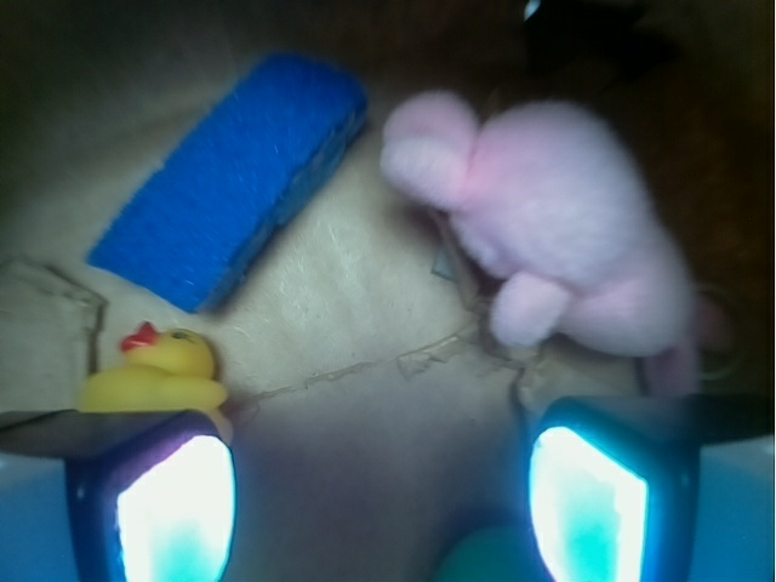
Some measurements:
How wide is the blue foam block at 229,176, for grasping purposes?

3.1 centimeters.

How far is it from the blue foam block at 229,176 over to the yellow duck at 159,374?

4.7 centimeters.

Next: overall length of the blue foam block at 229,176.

6.9 centimeters.

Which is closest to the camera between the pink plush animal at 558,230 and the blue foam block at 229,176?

The pink plush animal.

